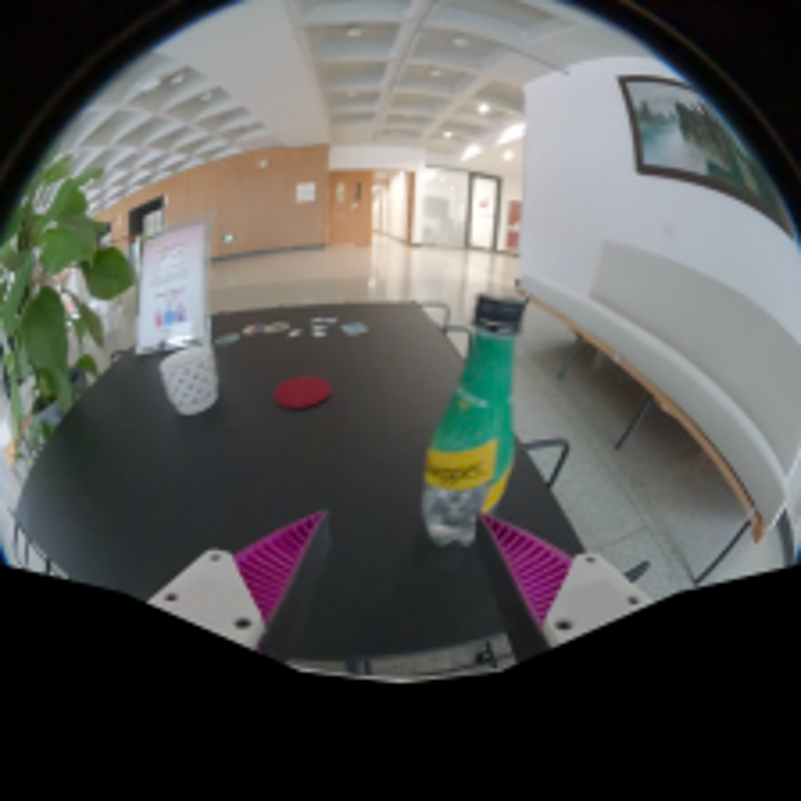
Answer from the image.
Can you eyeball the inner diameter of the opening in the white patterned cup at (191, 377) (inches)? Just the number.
3.3

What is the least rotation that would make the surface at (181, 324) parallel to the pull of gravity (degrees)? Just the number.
20

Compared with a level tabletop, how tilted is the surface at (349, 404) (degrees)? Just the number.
0

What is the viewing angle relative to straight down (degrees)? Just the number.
59

